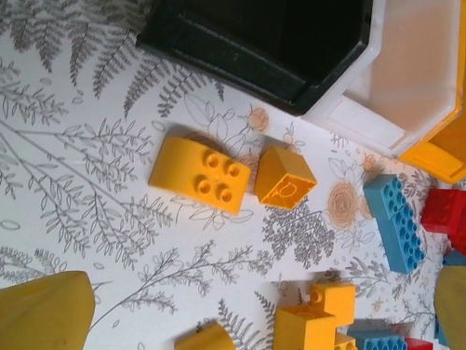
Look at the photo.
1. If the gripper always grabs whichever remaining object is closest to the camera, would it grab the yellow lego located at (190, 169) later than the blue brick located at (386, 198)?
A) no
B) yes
A)
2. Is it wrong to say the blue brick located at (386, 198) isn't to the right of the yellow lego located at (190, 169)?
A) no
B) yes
B)
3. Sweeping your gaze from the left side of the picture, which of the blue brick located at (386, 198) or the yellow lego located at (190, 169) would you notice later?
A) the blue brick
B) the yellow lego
A)
